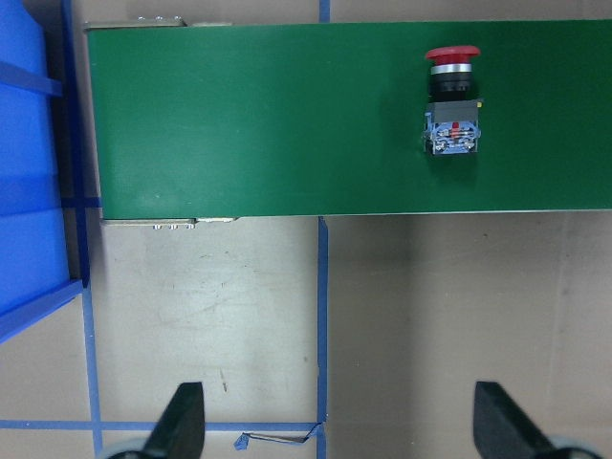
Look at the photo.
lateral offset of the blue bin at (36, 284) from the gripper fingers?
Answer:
251 mm to the left
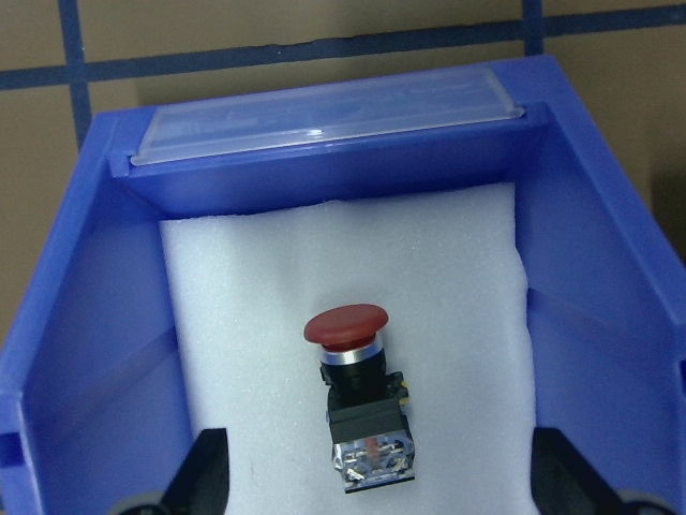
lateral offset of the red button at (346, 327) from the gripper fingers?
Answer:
12 mm to the left
